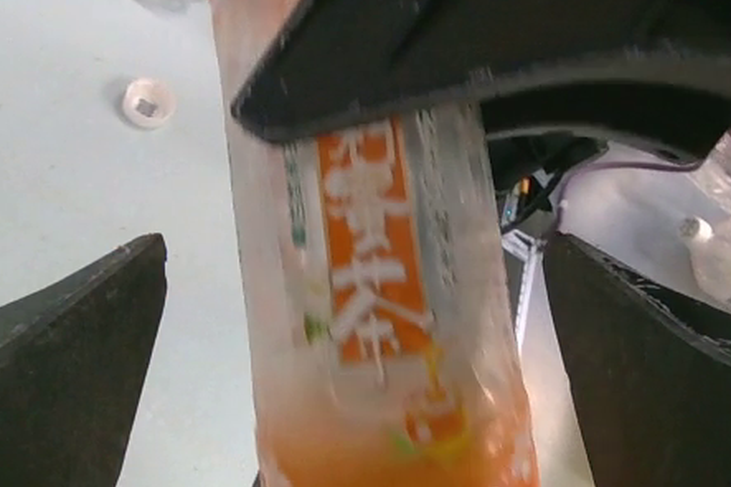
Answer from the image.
When the small white cap near (146, 101) and the orange-tinted bottle near (373, 263) are slid together sideways, which edge of the small white cap near (146, 101) makes contact, left or right? Answer: right
After a quarter turn clockwise, is the small white cap near (146, 101) above or below the orange-tinted bottle near (373, 263)? Answer: above
If pixel size alone were used to judge real size, would that method overestimate or underestimate the orange-tinted bottle near (373, 263) relative to the small white cap near (146, 101)? Answer: overestimate
